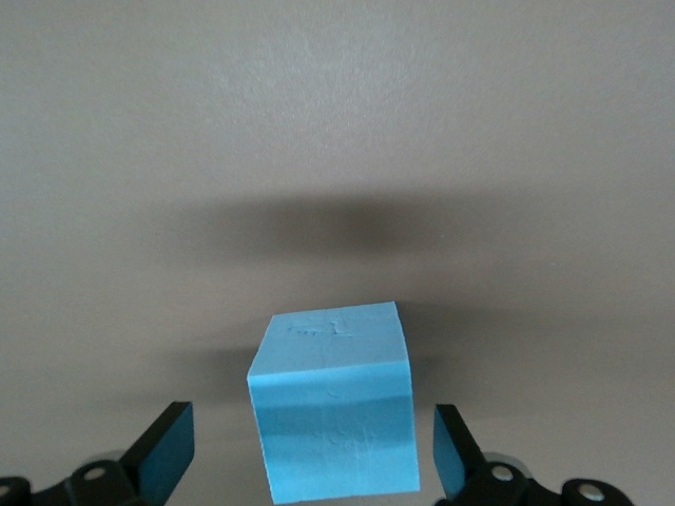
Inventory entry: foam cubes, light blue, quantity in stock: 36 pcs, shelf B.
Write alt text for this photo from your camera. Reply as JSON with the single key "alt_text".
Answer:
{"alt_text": "A light blue cube on a plain grey surface, between the two open black fingers of a robot gripper."}
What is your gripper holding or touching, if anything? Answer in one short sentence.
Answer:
The gripper isn't holding or touching anything.
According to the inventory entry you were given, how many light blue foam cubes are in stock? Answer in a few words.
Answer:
36 pcs
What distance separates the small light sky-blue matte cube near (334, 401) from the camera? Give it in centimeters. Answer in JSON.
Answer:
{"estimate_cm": 13.8}
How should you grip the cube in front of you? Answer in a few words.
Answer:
Gently, by two opposite sides
